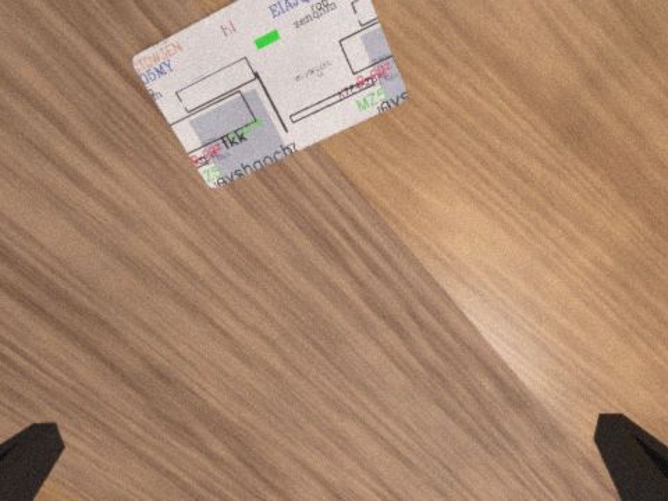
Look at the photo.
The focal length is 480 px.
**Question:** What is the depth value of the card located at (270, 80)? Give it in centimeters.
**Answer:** It's 17.6 centimeters away.

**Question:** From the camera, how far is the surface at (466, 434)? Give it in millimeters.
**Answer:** The surface at (466, 434) sits about 250 millimeters away.

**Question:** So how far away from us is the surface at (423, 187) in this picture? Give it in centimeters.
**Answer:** It's 19.2 centimeters away.

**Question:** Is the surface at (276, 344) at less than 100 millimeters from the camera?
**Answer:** No.

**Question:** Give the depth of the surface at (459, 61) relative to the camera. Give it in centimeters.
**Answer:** Depth: 17.0 centimeters.

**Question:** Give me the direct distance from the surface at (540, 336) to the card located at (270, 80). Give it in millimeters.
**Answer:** 164 millimeters or so.

